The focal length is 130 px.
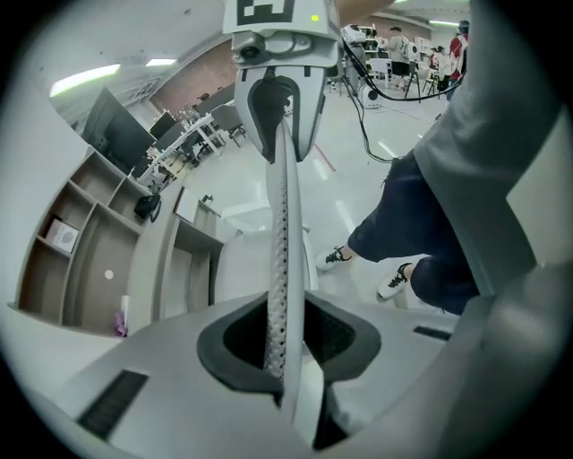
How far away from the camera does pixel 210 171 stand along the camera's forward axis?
2.166 metres

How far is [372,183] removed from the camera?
1.039m

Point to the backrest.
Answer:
(247, 269)

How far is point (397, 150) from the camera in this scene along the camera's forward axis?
3.613ft

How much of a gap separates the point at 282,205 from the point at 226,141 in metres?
3.538

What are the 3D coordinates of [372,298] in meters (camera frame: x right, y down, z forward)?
(0.548, 0.437, 0.696)

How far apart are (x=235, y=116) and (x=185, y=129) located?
1084 millimetres

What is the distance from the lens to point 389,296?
64.6cm

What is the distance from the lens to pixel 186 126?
1788mm

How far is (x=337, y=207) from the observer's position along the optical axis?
1.049 meters

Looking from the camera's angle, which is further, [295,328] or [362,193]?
[362,193]

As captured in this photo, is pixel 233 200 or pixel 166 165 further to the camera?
pixel 166 165

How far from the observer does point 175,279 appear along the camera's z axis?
766 mm

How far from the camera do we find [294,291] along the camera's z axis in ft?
0.249

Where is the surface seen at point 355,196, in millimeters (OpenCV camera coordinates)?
(602, -260, 1035)

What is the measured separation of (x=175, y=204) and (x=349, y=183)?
1.304 m

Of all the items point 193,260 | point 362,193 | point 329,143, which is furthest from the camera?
point 329,143

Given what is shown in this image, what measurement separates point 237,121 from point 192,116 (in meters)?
1.107
